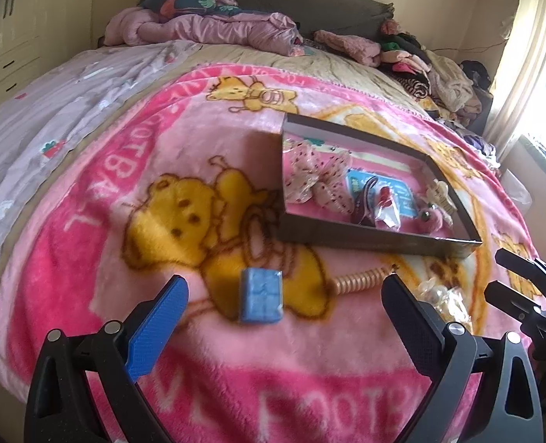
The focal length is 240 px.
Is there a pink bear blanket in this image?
yes
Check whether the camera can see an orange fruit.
no
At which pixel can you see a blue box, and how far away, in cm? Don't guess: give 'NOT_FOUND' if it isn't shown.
(261, 295), 17.5 cm
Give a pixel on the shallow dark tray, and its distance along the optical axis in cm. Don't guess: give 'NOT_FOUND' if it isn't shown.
(377, 243), 23.8 cm
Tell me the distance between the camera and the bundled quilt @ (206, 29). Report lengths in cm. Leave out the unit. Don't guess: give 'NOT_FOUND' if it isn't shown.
91.5
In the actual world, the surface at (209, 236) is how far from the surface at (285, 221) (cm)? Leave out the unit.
7.3
